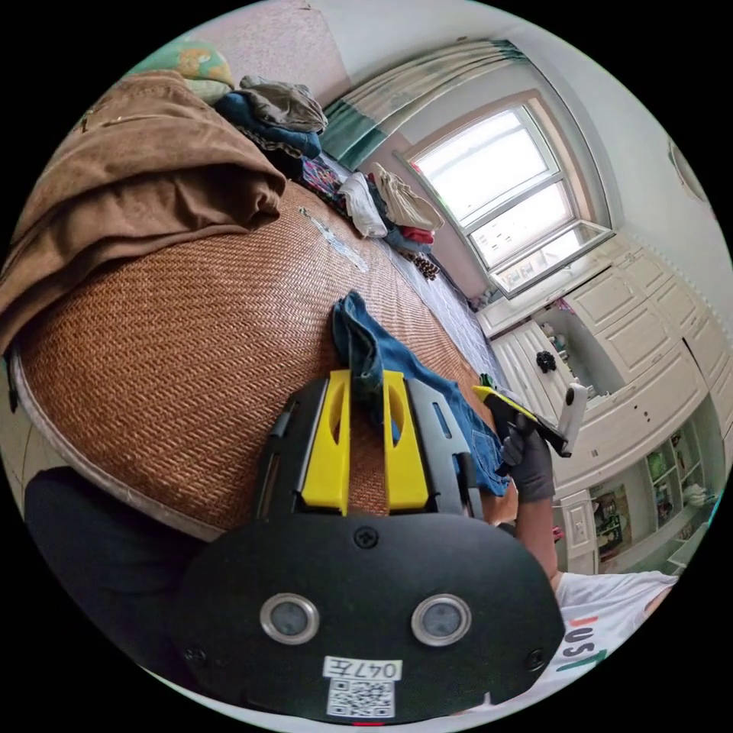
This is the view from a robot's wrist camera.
camera to the surface at (195, 267) distance pls
Report lengths in inches. Format: JSON

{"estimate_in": 8.4}

Say which is more distant from the camera: the surface at (376, 189) or the surface at (244, 348). Format: JSON

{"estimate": "surface at (376, 189)"}

How far is the surface at (427, 347) from where the picture was taken? Report lengths in inches. Format: JSON

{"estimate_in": 34.7}

Based on this photo, what's the distance between the surface at (238, 318) and the surface at (195, 267)? Report lengths in inches. Format: JSON

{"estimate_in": 4.0}

How far away from the viewer does the surface at (549, 356) sit? Report lengths in inches. Format: JSON

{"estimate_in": 96.7}

